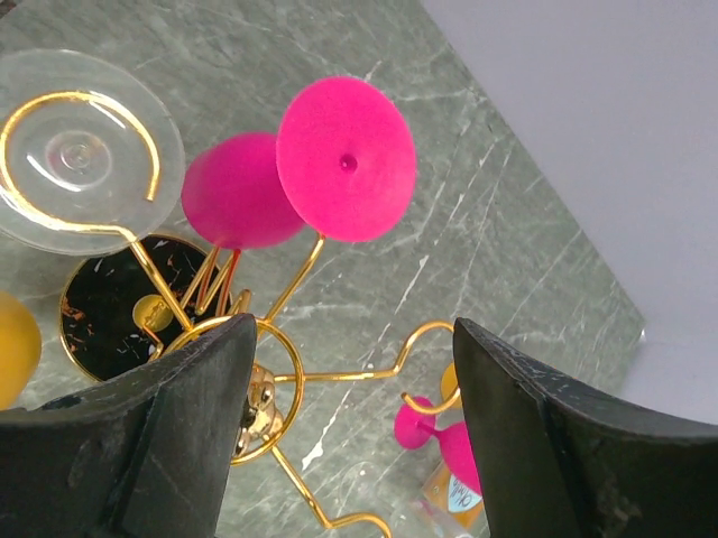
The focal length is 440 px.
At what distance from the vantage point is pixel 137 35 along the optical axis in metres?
0.42

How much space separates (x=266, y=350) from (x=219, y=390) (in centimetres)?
39.5

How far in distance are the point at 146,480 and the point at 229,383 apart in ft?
0.15

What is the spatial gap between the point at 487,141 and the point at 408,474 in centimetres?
51.3

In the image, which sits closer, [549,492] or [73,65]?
[549,492]

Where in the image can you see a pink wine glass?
[346, 158]

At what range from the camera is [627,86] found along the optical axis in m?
0.55

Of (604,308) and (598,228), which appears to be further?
(604,308)

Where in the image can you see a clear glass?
(85,151)

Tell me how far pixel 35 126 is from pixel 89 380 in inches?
13.40

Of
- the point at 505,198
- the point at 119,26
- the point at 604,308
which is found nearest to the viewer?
the point at 119,26

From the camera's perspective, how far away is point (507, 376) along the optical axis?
9.5 centimetres

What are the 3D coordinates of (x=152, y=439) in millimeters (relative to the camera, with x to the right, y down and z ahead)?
(-39, 32, 83)

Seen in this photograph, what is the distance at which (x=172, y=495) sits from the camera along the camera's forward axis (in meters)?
0.09

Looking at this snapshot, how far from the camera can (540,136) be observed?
27.32 inches

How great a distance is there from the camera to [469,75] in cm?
66.2

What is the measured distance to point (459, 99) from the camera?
25.68 inches

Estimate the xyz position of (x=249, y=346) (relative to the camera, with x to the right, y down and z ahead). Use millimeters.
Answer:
(-37, 25, 148)

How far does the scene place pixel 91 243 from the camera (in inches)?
5.94
